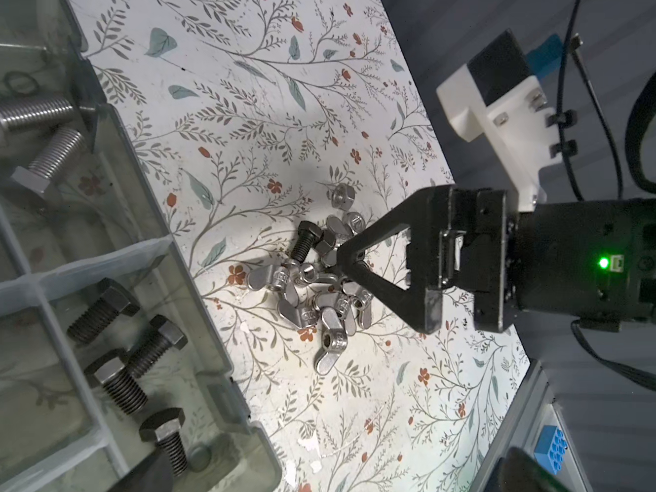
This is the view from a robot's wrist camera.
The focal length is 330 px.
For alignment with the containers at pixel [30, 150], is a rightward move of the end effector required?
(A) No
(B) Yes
A
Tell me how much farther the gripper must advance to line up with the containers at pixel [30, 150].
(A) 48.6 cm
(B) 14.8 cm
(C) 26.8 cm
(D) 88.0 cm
B
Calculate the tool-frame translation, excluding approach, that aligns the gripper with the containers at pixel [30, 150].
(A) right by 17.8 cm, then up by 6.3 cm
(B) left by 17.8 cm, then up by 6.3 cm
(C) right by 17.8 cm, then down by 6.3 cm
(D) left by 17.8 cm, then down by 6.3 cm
B
